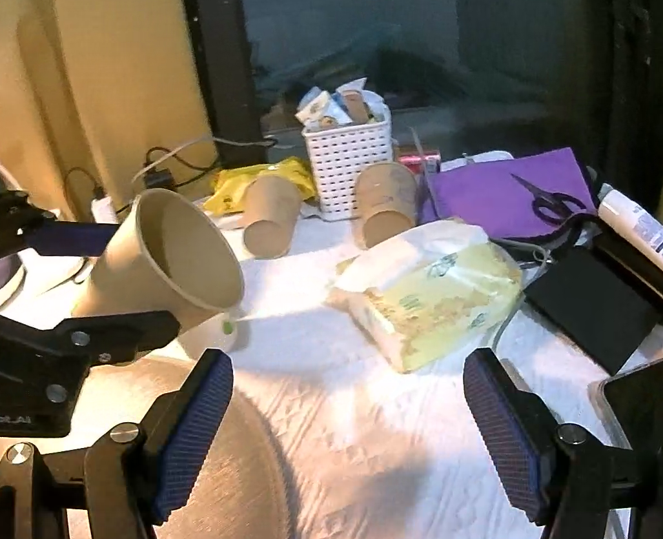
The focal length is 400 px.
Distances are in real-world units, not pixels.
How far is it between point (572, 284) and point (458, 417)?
0.143 metres

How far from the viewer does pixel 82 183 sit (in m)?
0.471

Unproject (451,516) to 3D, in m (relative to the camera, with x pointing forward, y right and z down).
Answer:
(0.179, 0.063, 0.135)

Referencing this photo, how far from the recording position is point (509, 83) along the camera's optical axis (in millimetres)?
704

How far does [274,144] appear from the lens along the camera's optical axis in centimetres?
56.2

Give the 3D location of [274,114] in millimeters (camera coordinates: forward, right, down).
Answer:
(561, -87, -231)

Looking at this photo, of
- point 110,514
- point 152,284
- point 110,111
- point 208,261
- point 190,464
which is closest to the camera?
point 110,514

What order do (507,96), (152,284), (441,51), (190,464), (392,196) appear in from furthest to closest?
(507,96), (441,51), (392,196), (152,284), (190,464)

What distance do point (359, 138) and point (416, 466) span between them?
13.46 inches

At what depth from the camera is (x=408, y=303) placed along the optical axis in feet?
0.871

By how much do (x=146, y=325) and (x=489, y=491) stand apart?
196 mm

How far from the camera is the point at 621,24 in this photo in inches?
21.72

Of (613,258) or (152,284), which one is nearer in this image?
(152,284)

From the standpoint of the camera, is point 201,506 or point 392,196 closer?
point 201,506

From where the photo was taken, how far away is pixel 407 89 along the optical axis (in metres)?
0.628

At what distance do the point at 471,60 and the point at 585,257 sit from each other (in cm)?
52.9

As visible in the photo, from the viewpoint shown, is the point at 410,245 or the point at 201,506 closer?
the point at 201,506

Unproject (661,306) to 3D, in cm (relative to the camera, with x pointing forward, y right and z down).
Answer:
(23.5, 26.0, 3.4)

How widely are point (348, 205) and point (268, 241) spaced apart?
11.3 cm

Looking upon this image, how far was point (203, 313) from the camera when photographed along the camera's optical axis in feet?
0.547

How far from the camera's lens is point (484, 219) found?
37.6cm

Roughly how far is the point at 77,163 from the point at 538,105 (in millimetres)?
909

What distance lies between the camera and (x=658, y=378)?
195mm
